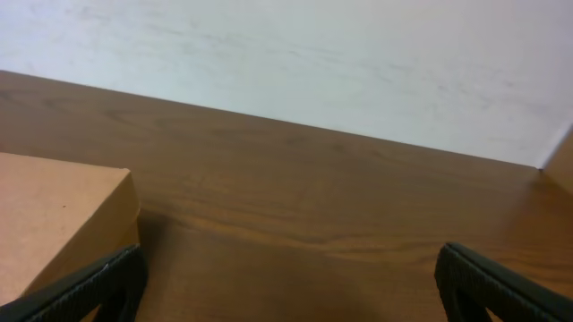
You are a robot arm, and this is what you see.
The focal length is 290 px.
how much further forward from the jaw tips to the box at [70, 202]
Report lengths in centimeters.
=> Roughly 9.1 cm ahead of the tips.
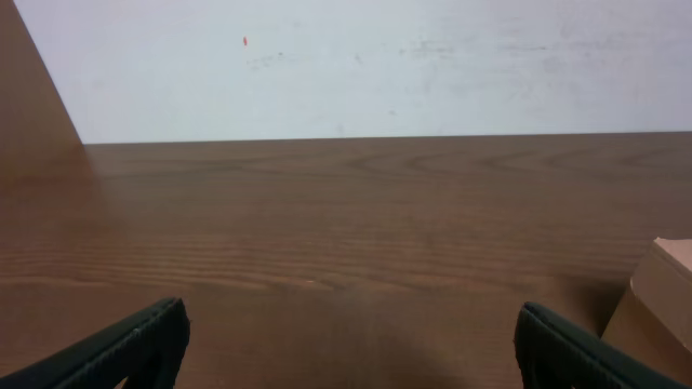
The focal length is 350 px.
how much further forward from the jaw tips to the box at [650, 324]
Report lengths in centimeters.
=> Roughly 9.1 cm ahead of the tips.
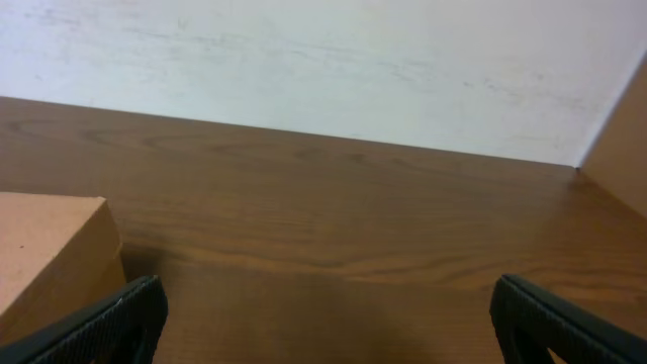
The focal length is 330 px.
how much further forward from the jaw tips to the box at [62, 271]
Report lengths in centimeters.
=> Roughly 7.2 cm ahead of the tips.
